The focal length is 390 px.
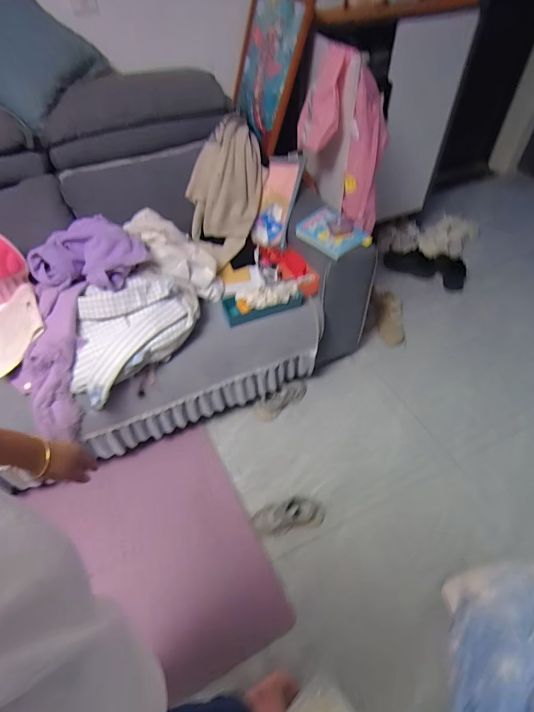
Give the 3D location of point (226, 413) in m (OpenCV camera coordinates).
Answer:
(-0.165, 0.235, 1.601)

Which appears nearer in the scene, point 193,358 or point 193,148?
point 193,358

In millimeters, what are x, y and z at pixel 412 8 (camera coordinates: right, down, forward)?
(616, -1472, 1661)

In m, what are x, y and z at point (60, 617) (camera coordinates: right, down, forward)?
(-0.109, 0.138, 0.207)

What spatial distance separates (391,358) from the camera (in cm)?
187.0

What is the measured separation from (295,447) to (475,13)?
2.03 meters

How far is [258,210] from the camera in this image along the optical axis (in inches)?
63.18

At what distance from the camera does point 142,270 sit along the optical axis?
1.30 m

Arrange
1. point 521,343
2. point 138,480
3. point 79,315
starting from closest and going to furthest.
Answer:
point 79,315
point 138,480
point 521,343

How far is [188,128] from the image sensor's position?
1.54 m

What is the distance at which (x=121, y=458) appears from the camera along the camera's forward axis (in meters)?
1.53

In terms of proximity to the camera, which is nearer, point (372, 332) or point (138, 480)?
point (138, 480)

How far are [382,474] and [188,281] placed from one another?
102.2cm

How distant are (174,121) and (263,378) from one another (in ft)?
3.50

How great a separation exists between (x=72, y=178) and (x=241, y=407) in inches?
42.43

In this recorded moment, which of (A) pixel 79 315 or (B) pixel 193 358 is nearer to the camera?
(A) pixel 79 315

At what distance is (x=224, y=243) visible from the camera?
1611 mm

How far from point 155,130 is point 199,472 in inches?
52.23

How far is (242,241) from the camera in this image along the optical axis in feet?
5.37

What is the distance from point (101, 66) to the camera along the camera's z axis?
154.3cm

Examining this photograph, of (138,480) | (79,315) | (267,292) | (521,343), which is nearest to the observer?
(79,315)

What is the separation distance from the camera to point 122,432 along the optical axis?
4.434ft

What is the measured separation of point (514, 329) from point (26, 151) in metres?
2.32
